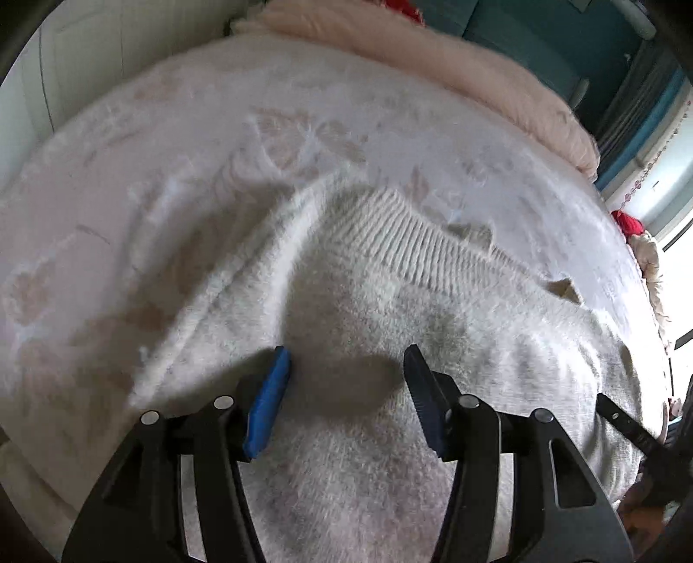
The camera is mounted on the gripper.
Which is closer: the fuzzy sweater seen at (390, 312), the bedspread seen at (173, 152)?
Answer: The fuzzy sweater
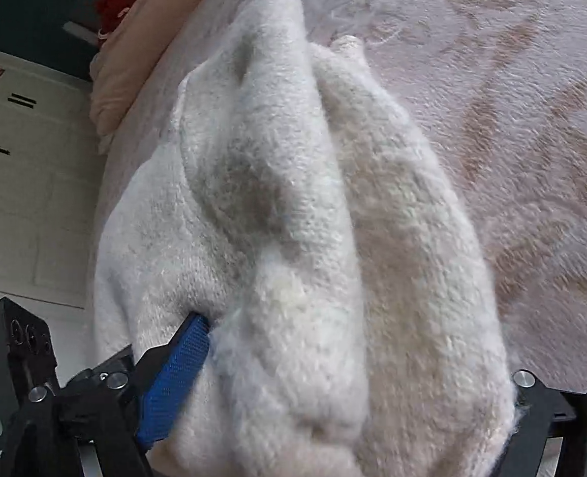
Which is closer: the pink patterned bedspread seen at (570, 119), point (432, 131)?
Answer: The pink patterned bedspread seen at (570, 119)
